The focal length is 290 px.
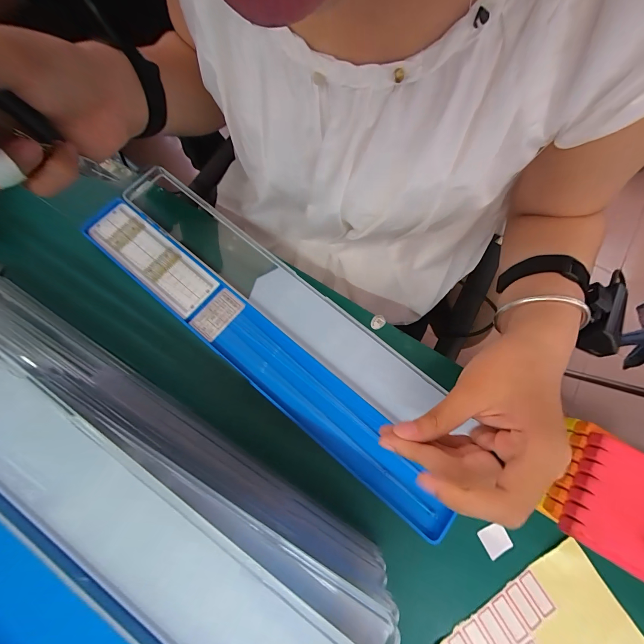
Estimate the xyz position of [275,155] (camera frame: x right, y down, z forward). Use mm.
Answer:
(-39, -139, 242)

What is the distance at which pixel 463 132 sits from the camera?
0.173 meters

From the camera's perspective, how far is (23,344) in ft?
0.728

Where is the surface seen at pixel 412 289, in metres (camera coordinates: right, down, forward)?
(0.120, -0.043, 0.382)

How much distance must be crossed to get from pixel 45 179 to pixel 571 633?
0.497m

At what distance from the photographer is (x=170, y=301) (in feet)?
0.948

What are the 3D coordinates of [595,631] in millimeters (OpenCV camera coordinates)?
(213, 241, 224)

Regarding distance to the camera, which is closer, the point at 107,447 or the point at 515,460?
the point at 515,460

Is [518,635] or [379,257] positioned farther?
[379,257]

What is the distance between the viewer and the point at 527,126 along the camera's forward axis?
172 millimetres

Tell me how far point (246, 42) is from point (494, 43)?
0.512 feet

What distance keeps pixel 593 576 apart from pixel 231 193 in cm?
53.6

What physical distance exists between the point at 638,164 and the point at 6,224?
23.26 inches

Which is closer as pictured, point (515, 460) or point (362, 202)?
point (515, 460)

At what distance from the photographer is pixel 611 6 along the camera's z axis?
121mm

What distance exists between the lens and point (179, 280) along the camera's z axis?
0.968 ft

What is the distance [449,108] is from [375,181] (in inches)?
2.39

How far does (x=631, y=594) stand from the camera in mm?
232

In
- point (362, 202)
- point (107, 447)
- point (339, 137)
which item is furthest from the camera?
point (362, 202)

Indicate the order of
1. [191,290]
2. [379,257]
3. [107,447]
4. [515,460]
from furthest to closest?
[379,257] → [191,290] → [107,447] → [515,460]

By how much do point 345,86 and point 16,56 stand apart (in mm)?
186

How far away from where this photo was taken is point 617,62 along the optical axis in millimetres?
133

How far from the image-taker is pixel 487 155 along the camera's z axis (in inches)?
7.20
